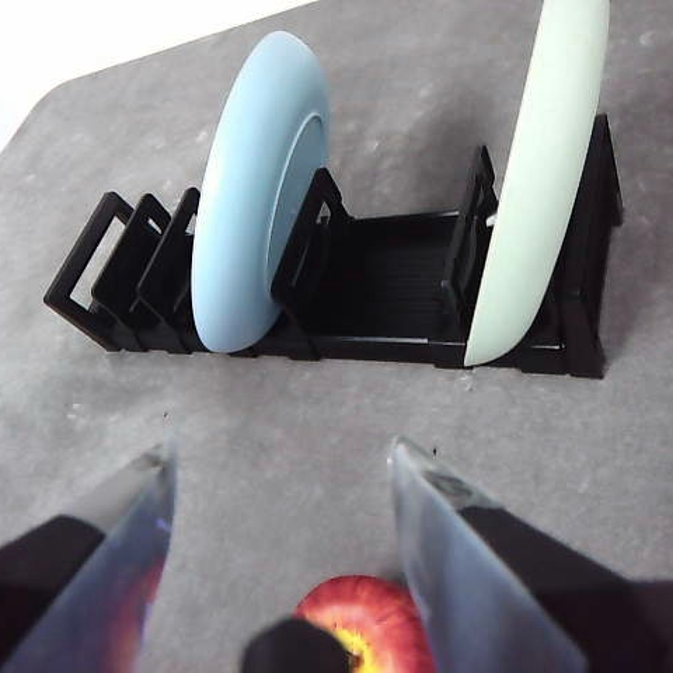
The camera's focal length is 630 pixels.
In the image, the sideways direction toward the apple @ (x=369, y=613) for the gripper is right.
Sliding the blue plate @ (x=269, y=143) over to the apple would move it in the image in this vertical direction: down.
